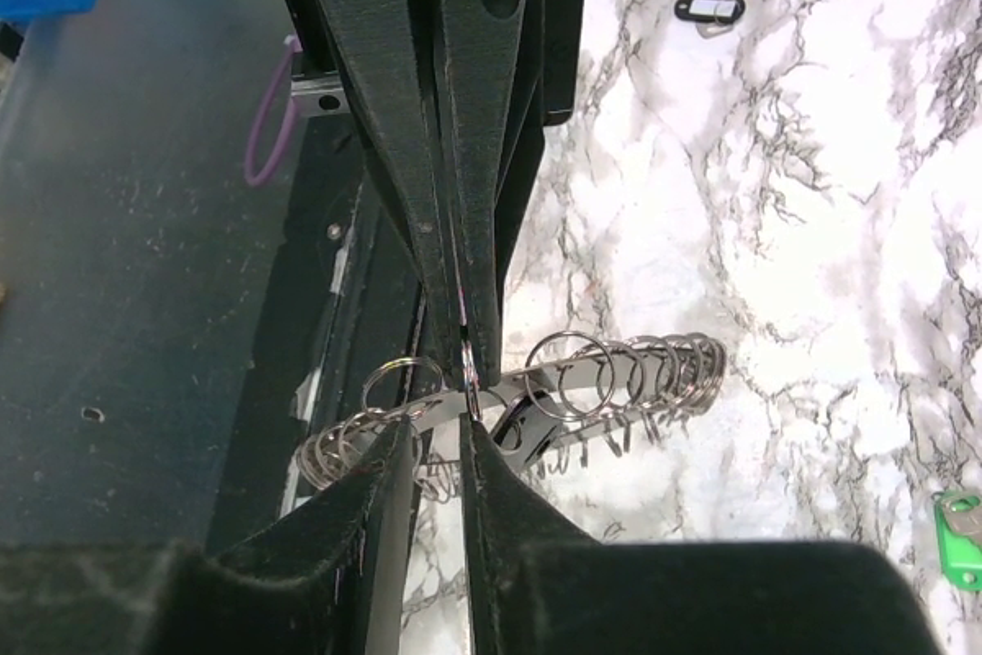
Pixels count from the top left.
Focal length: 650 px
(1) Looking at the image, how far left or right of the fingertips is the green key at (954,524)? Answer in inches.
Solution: right 10.3 inches
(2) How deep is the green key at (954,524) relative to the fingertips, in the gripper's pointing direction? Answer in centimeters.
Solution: approximately 6.1 centimeters
